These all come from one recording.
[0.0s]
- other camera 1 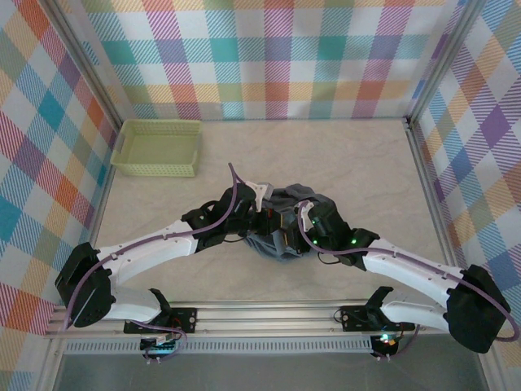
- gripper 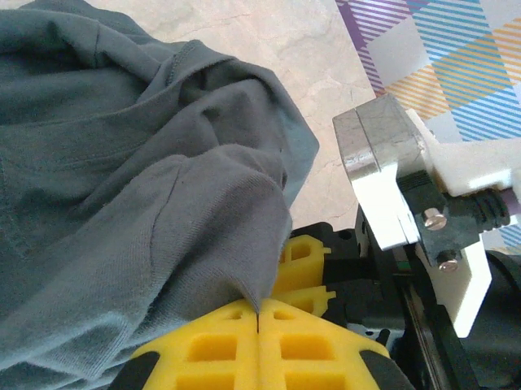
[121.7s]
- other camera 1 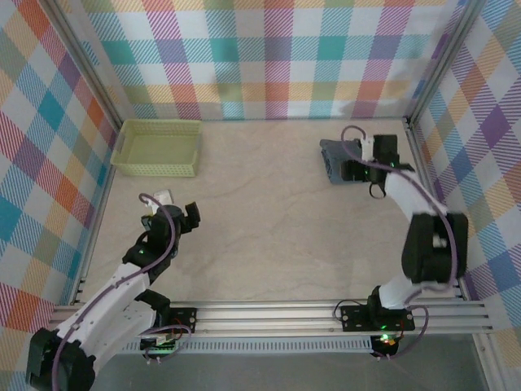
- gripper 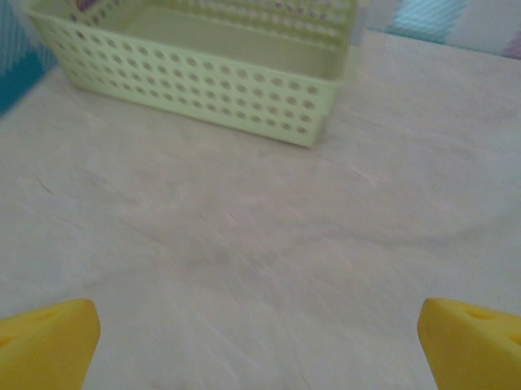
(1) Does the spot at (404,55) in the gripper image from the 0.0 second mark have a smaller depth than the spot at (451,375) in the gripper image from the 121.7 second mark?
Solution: no
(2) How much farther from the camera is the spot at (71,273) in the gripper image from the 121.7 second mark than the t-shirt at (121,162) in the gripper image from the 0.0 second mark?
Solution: 5.3 centimetres
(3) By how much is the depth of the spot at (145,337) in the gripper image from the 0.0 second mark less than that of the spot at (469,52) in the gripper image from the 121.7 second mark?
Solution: 35.3 centimetres
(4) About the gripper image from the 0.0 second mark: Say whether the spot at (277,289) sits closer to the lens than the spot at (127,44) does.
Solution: yes
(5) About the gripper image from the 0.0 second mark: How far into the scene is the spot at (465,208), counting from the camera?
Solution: 8.7 centimetres
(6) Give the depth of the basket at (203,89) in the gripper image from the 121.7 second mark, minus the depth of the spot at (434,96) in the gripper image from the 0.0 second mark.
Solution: -26.4 centimetres
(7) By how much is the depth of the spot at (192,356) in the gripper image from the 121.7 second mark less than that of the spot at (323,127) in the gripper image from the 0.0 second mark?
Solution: 22.3 centimetres
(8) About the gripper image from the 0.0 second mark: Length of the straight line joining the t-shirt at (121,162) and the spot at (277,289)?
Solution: 10.9 centimetres
